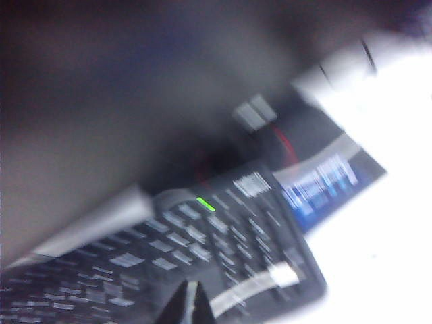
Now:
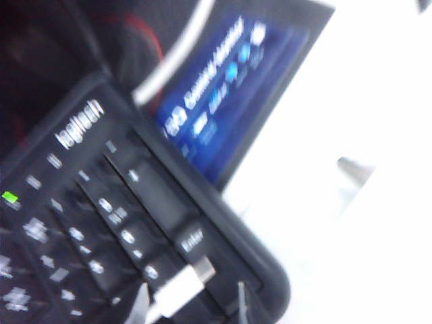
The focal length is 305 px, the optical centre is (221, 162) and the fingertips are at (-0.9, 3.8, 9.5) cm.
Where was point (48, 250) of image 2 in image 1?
[226, 239]
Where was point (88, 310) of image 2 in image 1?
[238, 272]
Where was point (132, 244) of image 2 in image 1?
[268, 252]
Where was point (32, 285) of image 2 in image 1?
[211, 251]
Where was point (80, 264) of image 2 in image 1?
[238, 251]
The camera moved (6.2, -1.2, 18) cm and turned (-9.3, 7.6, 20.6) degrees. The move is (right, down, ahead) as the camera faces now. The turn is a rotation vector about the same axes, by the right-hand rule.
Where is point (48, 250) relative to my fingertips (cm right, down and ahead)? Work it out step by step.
Same point in image 1: (226, 239)
Lens distortion: small
With the camera's turn undone = (226, 239) rotated by (9.3, -7.6, -20.6) degrees = (204, 190)
Disparity in x = 204 − 48 = 156 px
Pixels from centre = 204 − 221 = -17 px
Depth = (focal length × move right − pixels from centre × move ahead) ÷ disparity = (305 × 6.2 − (-17) × 18) ÷ 156 = (1891 − (-306)) ÷ 156 = 2197 ÷ 156 = 14.1 cm
Right of the camera = (x − centre x) × depth ÷ focal length = (48 − 221) × 14.1 ÷ 305 = -8.0 cm
Down from the camera = (y − centre y) × depth ÷ focal length = (250 − 162) × 14.1 ÷ 305 = 4.1 cm
From the fingertips = (right, down, depth) − fingertips = (-8.0, 4.1, 14.1) − (-0.9, 3.8, 9.5) = (-7.1, 0.3, 4.6) cm
Between the fingers? no
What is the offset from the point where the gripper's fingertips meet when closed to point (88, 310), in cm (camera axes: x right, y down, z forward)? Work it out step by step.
Same point in image 1: (238, 272)
Lens distortion: small
With the camera's turn undone = (238, 272) rotated by (9.3, -7.6, -20.6) degrees = (226, 214)
Disparity in x = 226 − 88 = 138 px
Pixels from centre = 226 − 221 = 5 px
Depth = (focal length × move right − pixels from centre × move ahead) ÷ disparity = (305 × 6.2 − 5 × 18) ÷ 138 = (1891 − 90) ÷ 138 = 1801 ÷ 138 = 13.1 cm
Right of the camera = (x − centre x) × depth ÷ focal length = (88 − 221) × 13.1 ÷ 305 = -5.7 cm
Down from the camera = (y − centre y) × depth ÷ focal length = (310 − 162) × 13.1 ÷ 305 = 6.4 cm
From the fingertips = (right, down, depth) − fingertips = (-5.7, 6.4, 13.1) − (-0.9, 3.8, 9.5) = (-4.8, 2.6, 3.6) cm
Between the fingers? no
